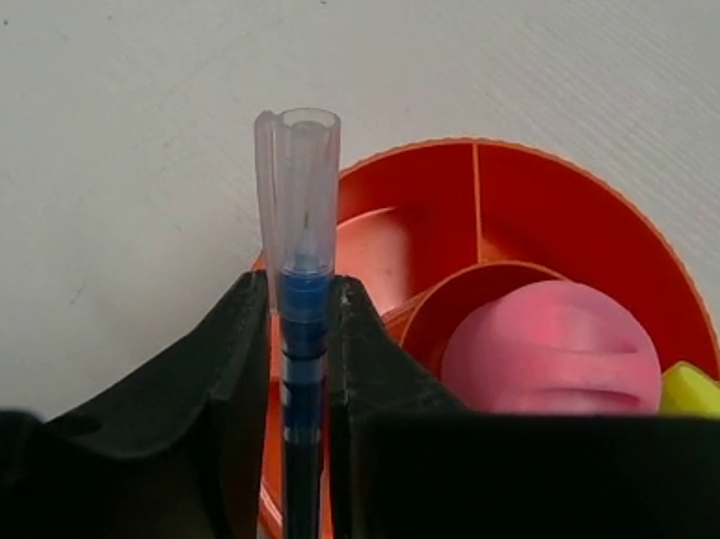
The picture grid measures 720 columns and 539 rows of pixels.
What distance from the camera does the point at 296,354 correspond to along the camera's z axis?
0.142 metres

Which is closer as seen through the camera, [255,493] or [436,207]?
[255,493]

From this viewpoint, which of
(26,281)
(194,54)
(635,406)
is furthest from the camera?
(194,54)

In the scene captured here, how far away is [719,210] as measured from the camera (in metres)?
0.339

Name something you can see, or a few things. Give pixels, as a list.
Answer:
- pen [298, 372]

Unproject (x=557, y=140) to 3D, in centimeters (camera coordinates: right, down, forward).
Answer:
(9.0, -6.0, 33.5)

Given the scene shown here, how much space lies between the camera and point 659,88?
0.346 meters

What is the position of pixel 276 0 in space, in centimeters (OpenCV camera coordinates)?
(-3.9, -12.5, 33.0)

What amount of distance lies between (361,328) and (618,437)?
0.260 ft

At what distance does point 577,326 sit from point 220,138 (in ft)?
0.665

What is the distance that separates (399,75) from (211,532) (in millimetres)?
281

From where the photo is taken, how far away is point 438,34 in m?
0.337

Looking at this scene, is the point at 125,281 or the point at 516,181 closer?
the point at 516,181

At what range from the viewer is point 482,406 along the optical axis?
15.7 cm

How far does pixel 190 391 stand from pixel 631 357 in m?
0.101

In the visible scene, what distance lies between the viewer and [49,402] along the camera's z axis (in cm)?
28.6

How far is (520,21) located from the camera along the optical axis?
13.52 inches

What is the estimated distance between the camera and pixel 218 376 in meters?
0.093
